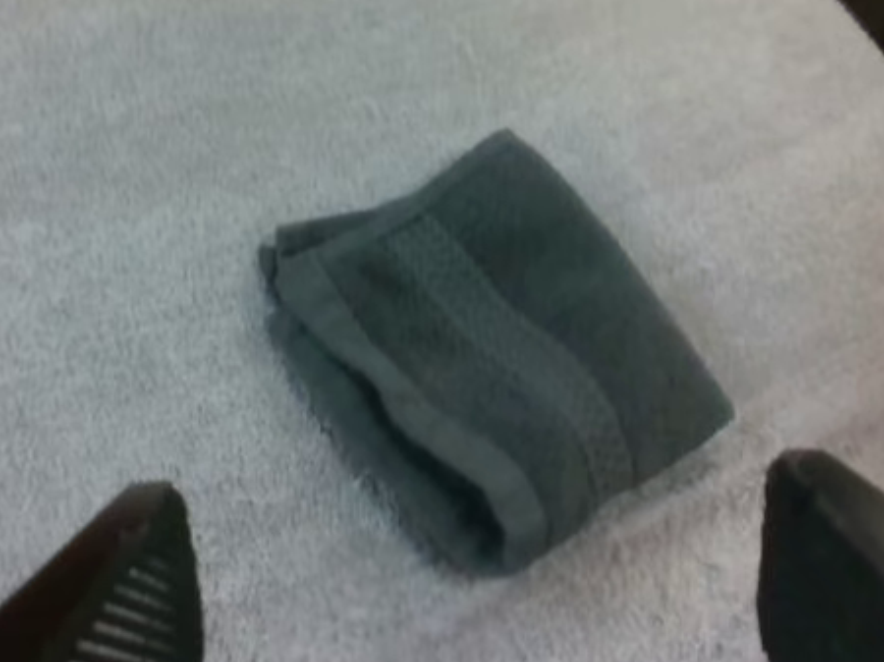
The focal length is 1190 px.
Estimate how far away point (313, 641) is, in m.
0.342
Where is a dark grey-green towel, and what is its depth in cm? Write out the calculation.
Pixel: (482, 344)
Edge pixels: (383, 206), (595, 508)
Span in pixels = √((595 - 383)² + (508 - 206)²) = 369 px
True span ≈ 12.9 cm
Distance from the camera = focal length × true span / span in pixels = 1190 × 12.9 / 369 = 41.6 cm
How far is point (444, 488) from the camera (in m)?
0.377
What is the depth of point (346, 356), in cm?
38.9
